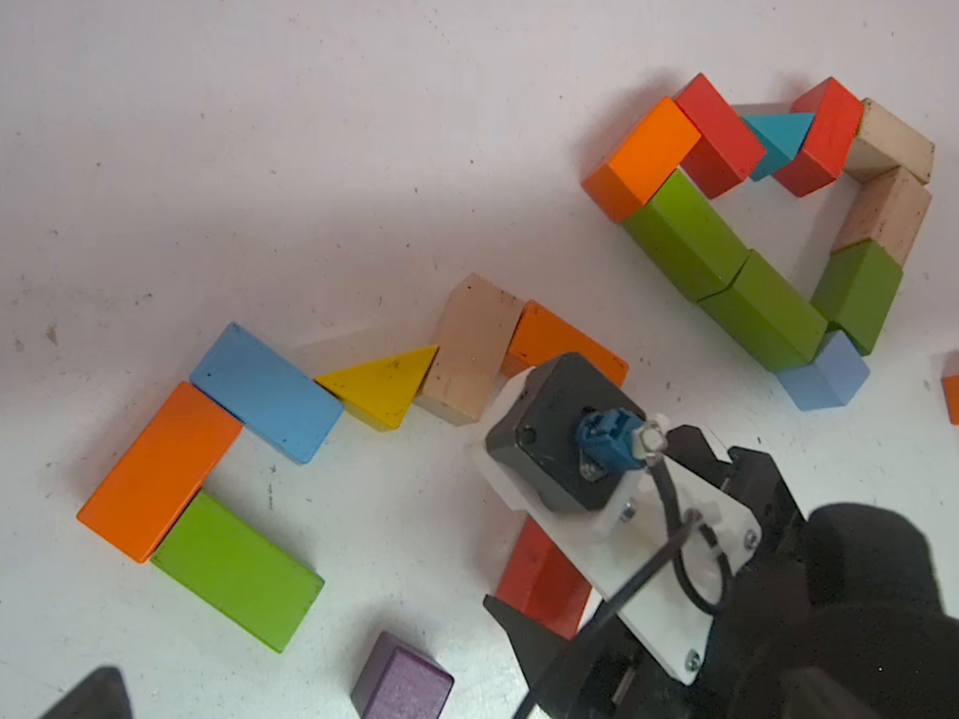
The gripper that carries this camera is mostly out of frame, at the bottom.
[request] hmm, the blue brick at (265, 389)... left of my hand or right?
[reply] Left.
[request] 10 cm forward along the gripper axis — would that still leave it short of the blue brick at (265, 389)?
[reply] Yep.
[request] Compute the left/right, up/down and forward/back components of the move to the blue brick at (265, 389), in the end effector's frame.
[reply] 7.5 cm to the left, then 5.4 cm down, then 17.0 cm forward.
